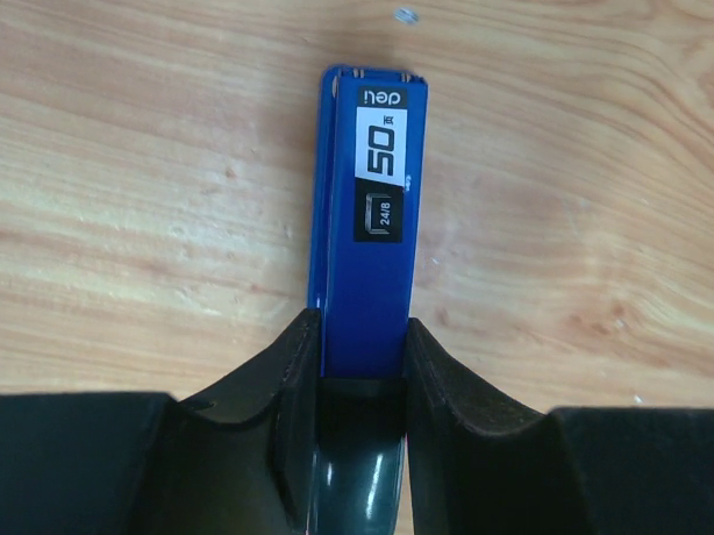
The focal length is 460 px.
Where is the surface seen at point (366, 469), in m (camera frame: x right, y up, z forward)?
(0.003, -0.059, 0.133)

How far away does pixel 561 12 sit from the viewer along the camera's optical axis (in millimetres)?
142

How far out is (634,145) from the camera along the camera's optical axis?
162 mm

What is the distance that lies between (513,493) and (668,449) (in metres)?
0.02

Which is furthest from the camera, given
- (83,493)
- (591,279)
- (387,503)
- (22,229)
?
(591,279)

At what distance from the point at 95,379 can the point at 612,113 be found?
0.23 metres

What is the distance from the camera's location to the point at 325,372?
0.420 feet

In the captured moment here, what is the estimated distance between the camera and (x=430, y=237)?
173mm

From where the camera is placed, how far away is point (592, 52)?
0.15 meters

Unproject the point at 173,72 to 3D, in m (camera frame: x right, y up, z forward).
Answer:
(-0.057, 0.061, 0.142)

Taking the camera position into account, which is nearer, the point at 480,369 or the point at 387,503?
the point at 387,503

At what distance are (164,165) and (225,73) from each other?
3.7cm

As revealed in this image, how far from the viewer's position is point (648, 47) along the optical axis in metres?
0.15

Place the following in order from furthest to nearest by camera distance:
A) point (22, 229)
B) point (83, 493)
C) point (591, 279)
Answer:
1. point (591, 279)
2. point (22, 229)
3. point (83, 493)

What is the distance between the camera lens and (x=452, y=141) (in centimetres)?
15.7

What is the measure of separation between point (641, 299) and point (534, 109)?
3.93 inches

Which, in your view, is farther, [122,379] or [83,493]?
[122,379]

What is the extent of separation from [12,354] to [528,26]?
0.23m

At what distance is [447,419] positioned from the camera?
6.9 cm

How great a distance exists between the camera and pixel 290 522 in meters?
0.08

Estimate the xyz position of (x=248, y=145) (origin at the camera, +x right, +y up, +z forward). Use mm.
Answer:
(-37, 41, 153)

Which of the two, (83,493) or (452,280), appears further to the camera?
(452,280)

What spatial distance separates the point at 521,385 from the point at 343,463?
11.2 cm
